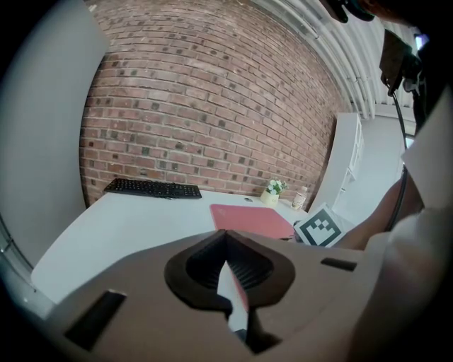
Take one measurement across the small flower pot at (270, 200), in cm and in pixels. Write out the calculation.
Physical size ≈ 12.4 cm
Edge pixels: (260, 195), (277, 202)
Size in the image = sqrt((277 - 260)^2 + (202 - 195)^2) = 18 px
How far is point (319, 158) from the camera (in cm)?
98.0
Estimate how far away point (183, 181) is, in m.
0.594
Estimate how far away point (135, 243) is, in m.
0.196
